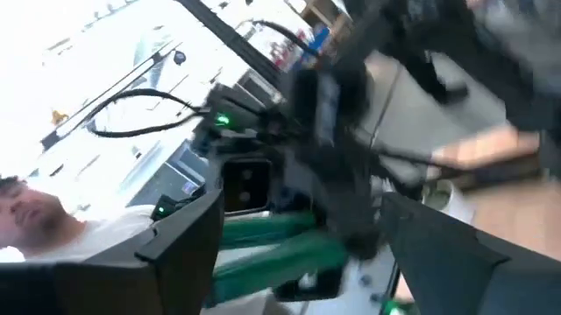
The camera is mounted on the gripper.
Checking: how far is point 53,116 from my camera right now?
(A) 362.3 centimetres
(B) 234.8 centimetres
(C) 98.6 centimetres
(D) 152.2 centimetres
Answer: B
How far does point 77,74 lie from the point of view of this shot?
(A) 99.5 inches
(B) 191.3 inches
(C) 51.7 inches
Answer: A
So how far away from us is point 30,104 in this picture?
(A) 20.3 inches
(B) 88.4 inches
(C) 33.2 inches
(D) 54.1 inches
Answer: B
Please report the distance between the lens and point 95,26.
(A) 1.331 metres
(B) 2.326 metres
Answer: B
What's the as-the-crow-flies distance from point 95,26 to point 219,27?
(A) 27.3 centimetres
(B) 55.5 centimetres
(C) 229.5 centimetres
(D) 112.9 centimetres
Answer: C
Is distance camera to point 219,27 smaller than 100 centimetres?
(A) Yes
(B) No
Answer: A
